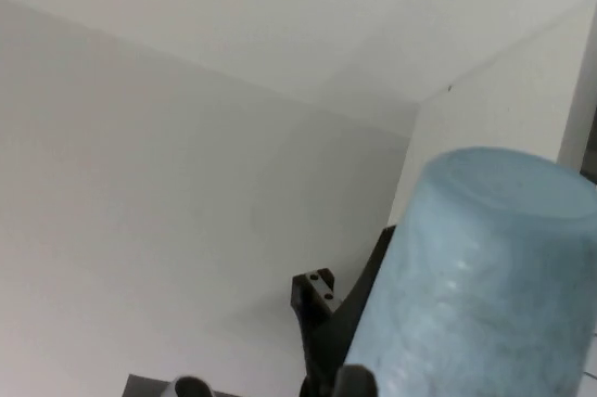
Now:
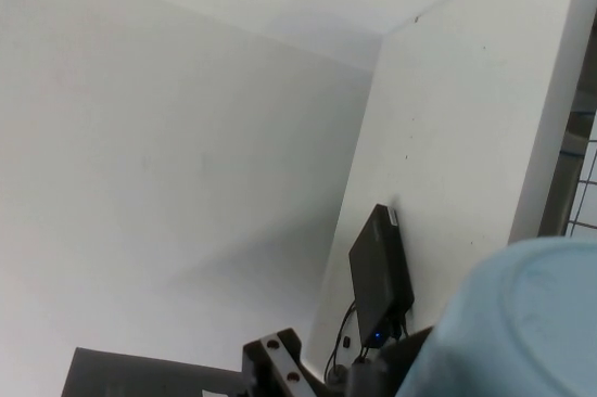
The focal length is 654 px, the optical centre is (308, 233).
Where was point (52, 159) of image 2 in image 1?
[120, 204]
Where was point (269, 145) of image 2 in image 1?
[313, 199]
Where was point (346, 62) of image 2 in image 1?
[385, 127]
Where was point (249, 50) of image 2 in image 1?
[298, 114]
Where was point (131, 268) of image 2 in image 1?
[182, 306]
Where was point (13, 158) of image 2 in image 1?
[86, 202]
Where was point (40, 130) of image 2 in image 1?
[112, 178]
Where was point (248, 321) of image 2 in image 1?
[286, 362]
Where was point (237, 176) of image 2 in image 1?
[282, 225]
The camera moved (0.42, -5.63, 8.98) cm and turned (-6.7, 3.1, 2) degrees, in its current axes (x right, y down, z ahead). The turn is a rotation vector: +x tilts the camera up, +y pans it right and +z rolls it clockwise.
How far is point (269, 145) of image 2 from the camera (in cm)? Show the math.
Match in image 1: (313, 199)
Lens distortion: small
Corrected for the turn = (313, 199) rotated by (6.7, -3.1, -2) degrees = (275, 122)
Shift in y = 122 − 145 = -23 px
Pixels from centre = 122 − 233 = -111 px
Depth = (focal length × move down − pixels from centre × move ahead) ÷ shift = (654 × (-5.63) − (-111) × 8.98) ÷ (-23) = (-3682.02 − (-996.78)) ÷ (-23) = -2685.24 ÷ (-23) = 116.7 cm
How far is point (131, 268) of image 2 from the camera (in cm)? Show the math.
Match in image 1: (182, 306)
Lens distortion: small
Corrected for the turn = (182, 306) rotated by (6.7, -3.1, -2) degrees = (147, 235)
Shift in y = 235 − 268 = -33 px
Pixels from centre = 235 − 233 = 2 px
Depth = (focal length × move down − pixels from centre × move ahead) ÷ shift = (654 × (-5.63) − 2 × 8.98) ÷ (-33) = (-3682.02 − 17.96) ÷ (-33) = -3699.98 ÷ (-33) = 112.1 cm
